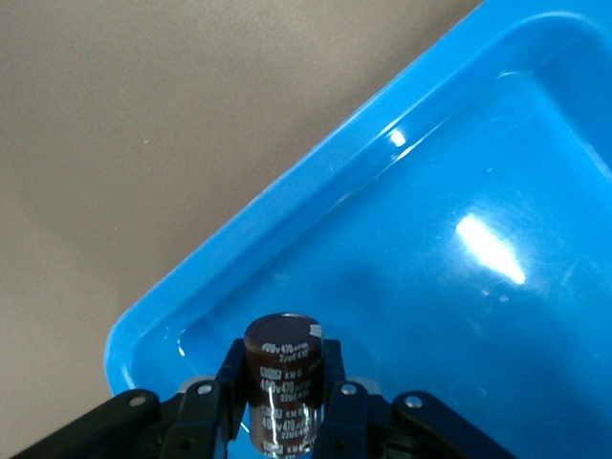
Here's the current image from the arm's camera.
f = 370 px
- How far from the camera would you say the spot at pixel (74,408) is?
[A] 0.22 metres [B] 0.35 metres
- [A] 0.22 metres
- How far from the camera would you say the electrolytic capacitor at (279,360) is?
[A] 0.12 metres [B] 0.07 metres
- [A] 0.12 metres
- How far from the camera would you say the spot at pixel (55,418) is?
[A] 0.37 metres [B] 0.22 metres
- [B] 0.22 metres
